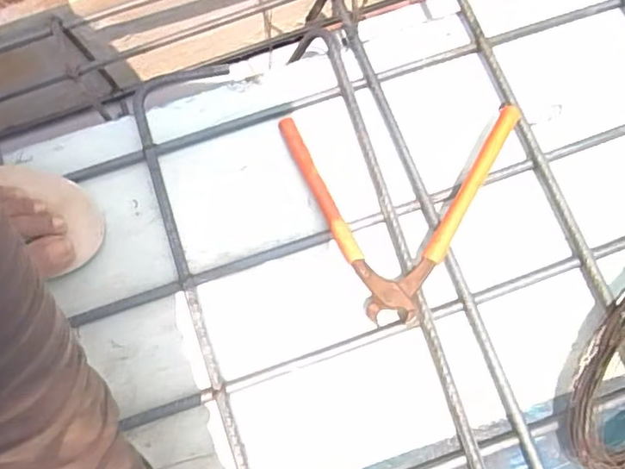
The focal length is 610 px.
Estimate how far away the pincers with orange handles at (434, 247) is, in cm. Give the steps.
Edges: (277, 123), (516, 123)
Physical size ≈ 21.0 cm
Size in the image = 516 − 277 = 239 px
Depth = focal length × physical size ÷ size in the image = 610 × 21.0 ÷ 239 = 53.6 cm
